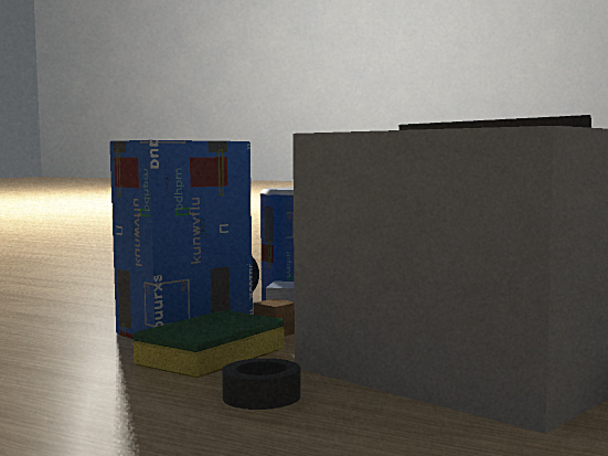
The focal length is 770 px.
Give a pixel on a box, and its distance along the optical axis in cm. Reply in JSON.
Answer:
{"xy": [180, 230], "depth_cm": 64.4}

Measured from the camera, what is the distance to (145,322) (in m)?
0.644

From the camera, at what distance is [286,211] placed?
0.737m

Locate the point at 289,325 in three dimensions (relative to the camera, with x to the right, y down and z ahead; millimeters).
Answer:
(-12, 84, 669)

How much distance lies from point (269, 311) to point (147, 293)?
10.3 centimetres

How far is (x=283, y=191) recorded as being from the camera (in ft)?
2.423

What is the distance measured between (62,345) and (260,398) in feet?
0.798

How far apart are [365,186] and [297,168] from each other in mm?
65

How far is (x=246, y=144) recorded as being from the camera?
0.685m

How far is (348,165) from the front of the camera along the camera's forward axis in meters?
0.515

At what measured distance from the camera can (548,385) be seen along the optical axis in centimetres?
42.4

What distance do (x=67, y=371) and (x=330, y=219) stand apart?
221 millimetres

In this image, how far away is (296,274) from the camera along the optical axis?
0.558m

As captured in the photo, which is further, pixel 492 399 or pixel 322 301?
pixel 322 301

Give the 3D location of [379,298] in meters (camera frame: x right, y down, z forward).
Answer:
(0.049, 0.046, 0.504)

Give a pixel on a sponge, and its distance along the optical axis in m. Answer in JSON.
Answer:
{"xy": [208, 342], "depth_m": 0.547}

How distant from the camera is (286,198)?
0.736 meters
